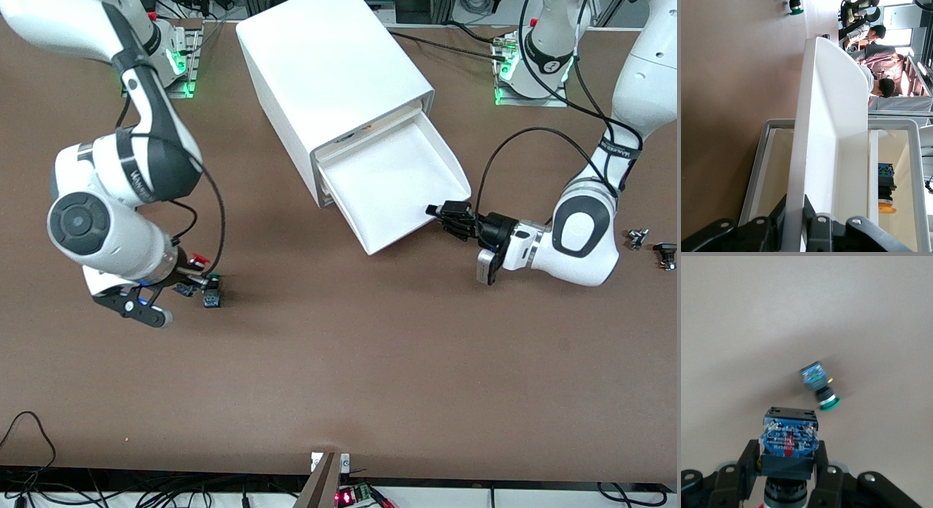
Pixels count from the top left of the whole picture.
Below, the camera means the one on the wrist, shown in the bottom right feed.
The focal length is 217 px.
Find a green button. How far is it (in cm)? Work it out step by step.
Position in the image: (819, 385)
Opposite edges: (809, 365), (834, 407)
Size in the image = sqrt((834 - 809)^2 + (407 - 365)^2) = 49 px
Actual size: about 7.8 cm
Depth = focal length * actual size / size in the image = 217 * 7.8 / 49 = 34.5 cm
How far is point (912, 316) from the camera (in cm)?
35.0
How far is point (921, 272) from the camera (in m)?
0.34
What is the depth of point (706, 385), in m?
0.37
